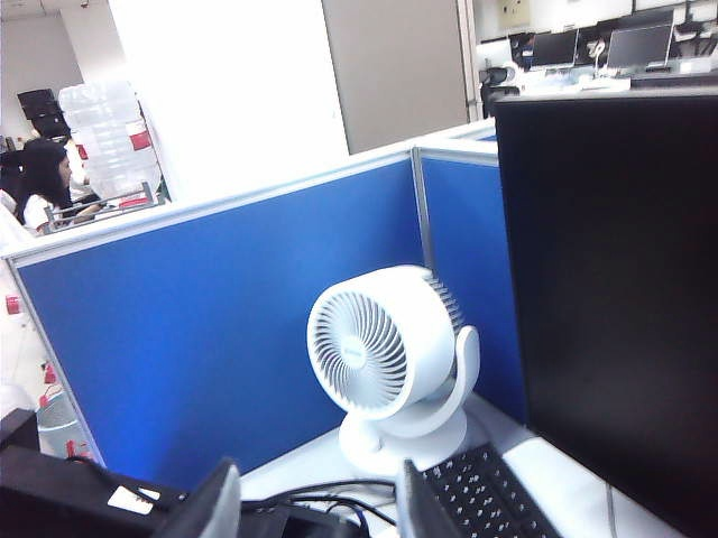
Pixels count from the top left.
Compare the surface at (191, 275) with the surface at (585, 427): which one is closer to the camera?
the surface at (585, 427)
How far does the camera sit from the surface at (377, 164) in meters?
approximately 0.762 metres
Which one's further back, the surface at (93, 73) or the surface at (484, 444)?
the surface at (93, 73)
